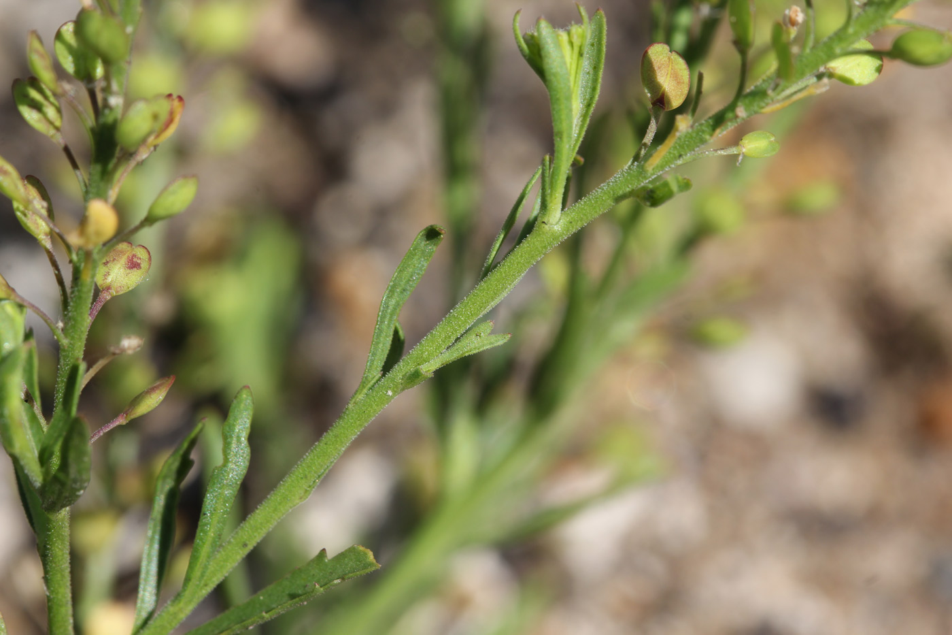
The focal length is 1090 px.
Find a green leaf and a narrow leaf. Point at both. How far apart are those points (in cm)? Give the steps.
Green leaf: pixel (221, 487), depth ≈ 5.0 cm
Narrow leaf: pixel (163, 527), depth ≈ 5.3 cm
Difference in the image plane ≈ 0.4 cm
Depth difference = 5.3 − 5.0 = 0.3 cm
Distance = √(difference in the image plane² + depth difference²) = √(0.4² + 0.3²) = 0.5 cm
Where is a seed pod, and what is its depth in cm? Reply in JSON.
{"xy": [664, 76], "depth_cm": 4.6}
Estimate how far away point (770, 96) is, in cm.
4.5
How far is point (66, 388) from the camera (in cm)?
4.5
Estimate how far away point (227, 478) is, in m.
0.050
